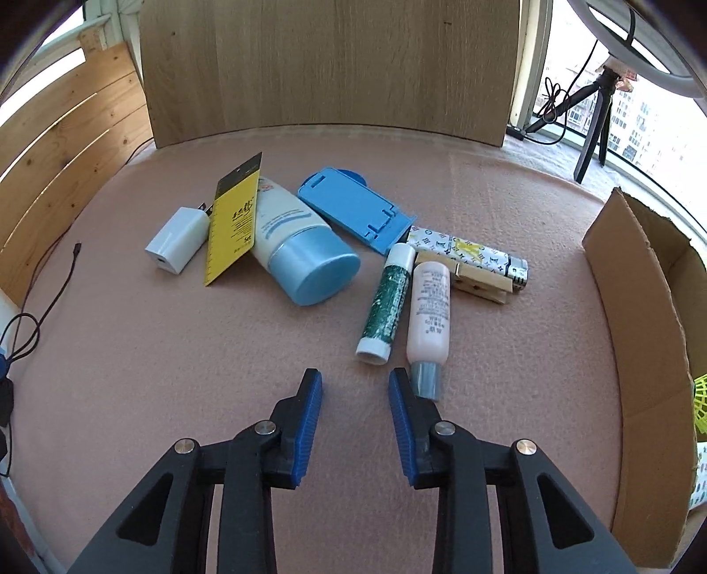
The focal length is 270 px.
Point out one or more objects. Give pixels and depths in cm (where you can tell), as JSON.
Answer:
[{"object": "shuttlecock", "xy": [701, 402]}, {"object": "pink bottle", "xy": [428, 318], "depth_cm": 12.4}, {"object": "box", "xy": [641, 336]}]

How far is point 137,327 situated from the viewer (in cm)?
14.7

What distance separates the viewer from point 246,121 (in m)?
0.297

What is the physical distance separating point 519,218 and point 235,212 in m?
0.217

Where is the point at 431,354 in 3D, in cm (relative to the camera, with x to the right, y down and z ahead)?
(3.4, 2.2, 11.7)

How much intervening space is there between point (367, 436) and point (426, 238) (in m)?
0.117

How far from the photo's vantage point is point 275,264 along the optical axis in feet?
0.447

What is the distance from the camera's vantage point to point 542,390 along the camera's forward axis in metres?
0.118

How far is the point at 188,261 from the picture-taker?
0.173 metres

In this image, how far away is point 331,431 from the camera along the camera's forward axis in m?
0.116

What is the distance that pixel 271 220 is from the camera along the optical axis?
0.483 feet

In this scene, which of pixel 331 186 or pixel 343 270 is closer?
pixel 343 270

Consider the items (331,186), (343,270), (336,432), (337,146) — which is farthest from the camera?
(337,146)

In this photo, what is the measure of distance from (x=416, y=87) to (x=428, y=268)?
25.3 cm

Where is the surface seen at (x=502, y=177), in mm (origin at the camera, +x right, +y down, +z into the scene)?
(146, -126, 218)

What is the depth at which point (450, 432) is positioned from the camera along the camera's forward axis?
7.5cm

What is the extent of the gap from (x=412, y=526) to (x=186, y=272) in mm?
208

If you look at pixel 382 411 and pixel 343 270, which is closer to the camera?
pixel 382 411
